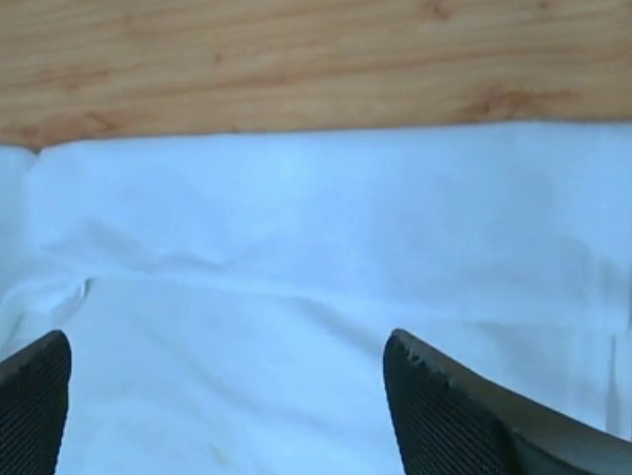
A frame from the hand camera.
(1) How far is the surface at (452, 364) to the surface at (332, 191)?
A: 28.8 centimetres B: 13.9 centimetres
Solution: A: 28.8 centimetres
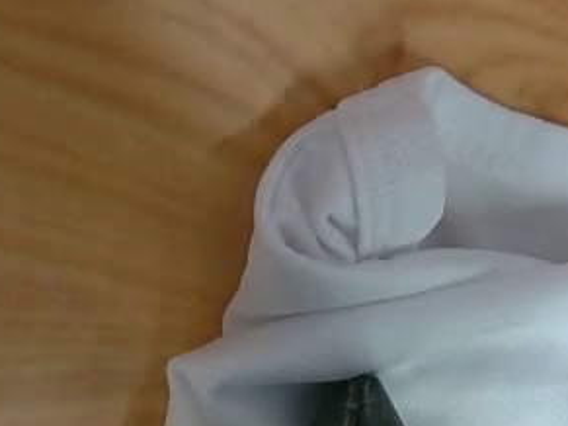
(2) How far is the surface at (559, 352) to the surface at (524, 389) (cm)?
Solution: 1.1 centimetres
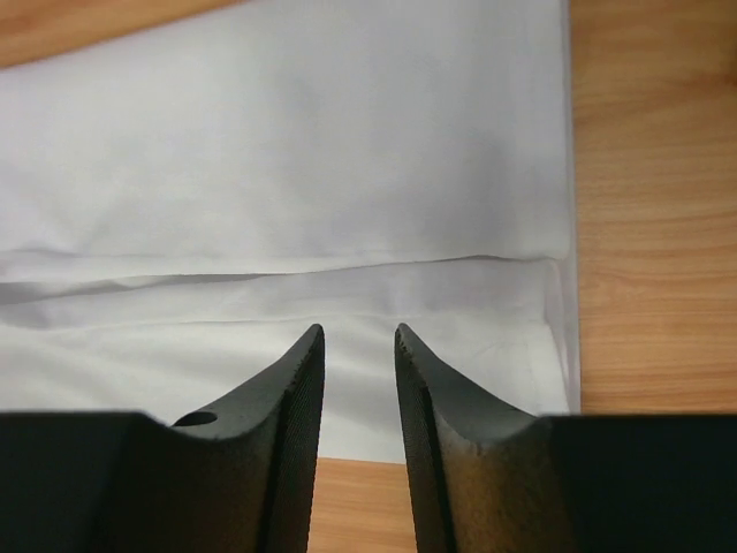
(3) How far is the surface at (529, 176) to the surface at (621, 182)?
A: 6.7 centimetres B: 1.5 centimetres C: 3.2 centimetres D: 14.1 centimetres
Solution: C: 3.2 centimetres
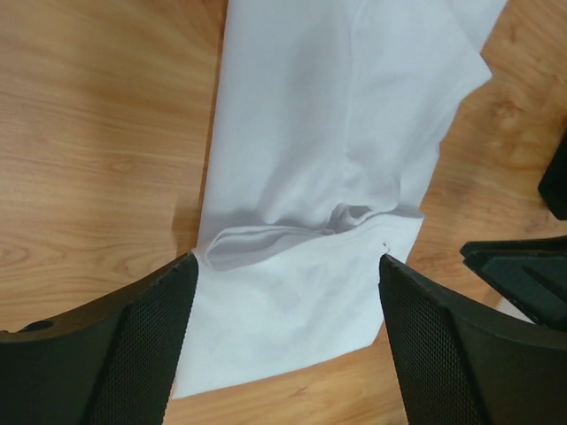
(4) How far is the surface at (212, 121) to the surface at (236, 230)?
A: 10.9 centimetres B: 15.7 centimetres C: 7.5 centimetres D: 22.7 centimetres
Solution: C: 7.5 centimetres
